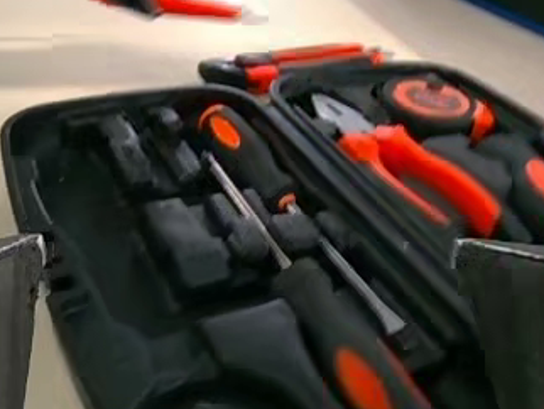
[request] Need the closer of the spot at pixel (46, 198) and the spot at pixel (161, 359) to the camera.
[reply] the spot at pixel (161, 359)
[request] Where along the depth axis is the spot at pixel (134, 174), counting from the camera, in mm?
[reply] 312 mm
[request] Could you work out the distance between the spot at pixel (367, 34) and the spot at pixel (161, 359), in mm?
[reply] 409 mm
